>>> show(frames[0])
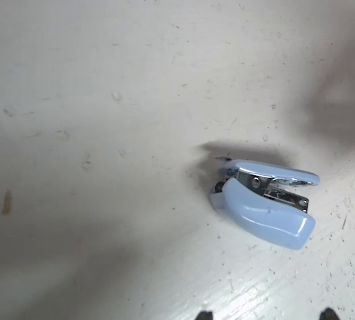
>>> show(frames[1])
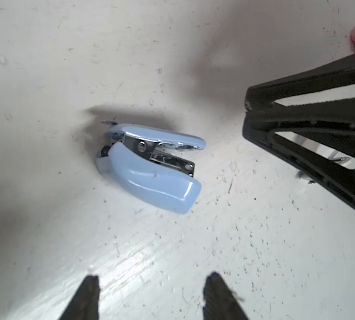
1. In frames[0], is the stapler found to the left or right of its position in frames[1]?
right
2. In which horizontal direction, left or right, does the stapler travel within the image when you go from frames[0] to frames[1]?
left
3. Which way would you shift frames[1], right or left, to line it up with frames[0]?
right
